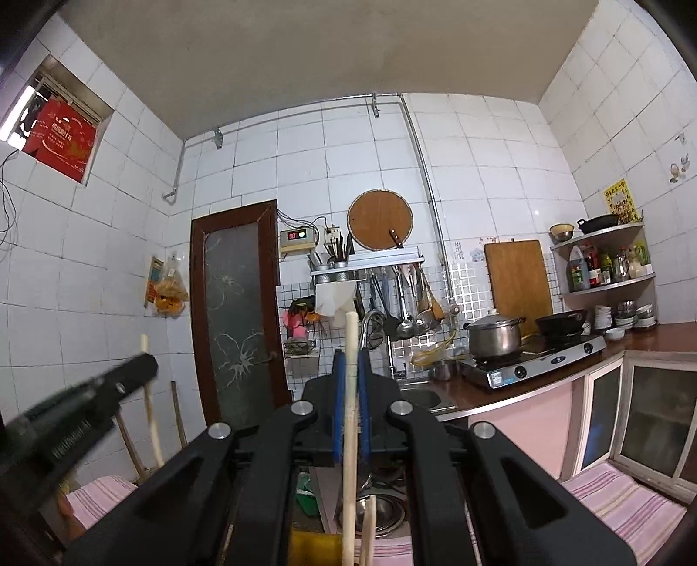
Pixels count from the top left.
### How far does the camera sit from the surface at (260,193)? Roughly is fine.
roughly 1.6 metres

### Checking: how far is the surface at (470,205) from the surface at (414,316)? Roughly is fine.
roughly 0.8 metres

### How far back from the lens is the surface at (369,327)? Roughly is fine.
roughly 1.3 metres

